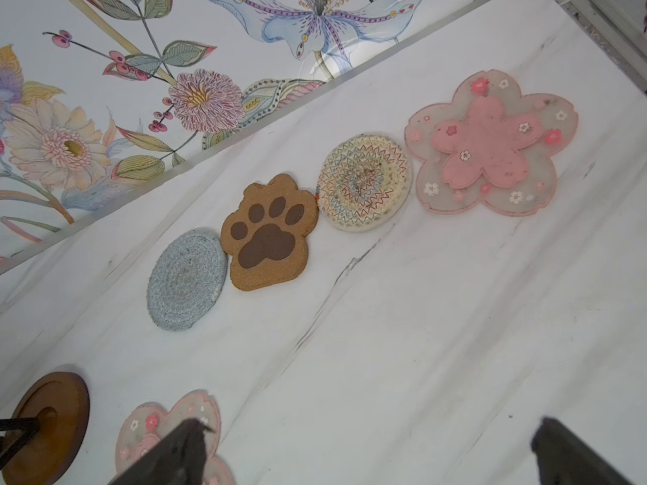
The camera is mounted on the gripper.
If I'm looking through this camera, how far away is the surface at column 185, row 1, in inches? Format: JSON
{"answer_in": 14.7}

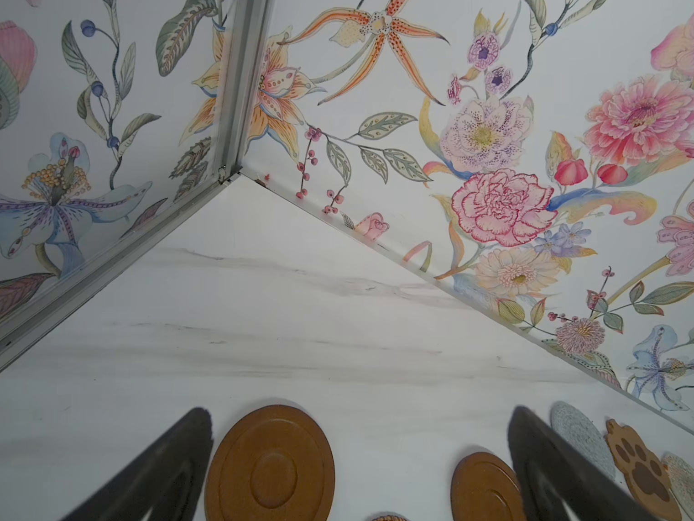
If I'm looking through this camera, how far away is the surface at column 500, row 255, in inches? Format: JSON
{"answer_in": 21.2}

